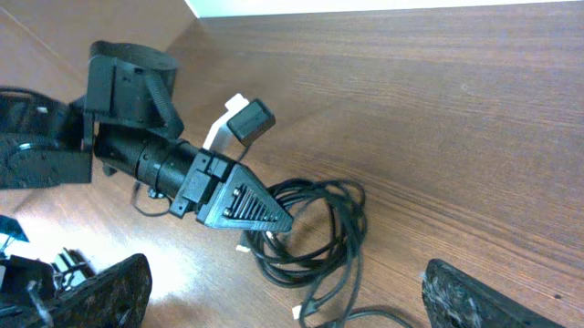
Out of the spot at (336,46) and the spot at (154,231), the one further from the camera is the spot at (336,46).
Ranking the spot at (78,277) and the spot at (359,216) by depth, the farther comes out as the spot at (78,277).
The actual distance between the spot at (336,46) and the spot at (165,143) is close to 47.2 centimetres.
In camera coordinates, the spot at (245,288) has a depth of 40.1 centimetres.
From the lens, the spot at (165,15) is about 95.6 centimetres away.
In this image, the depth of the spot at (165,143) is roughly 26.8 centimetres.
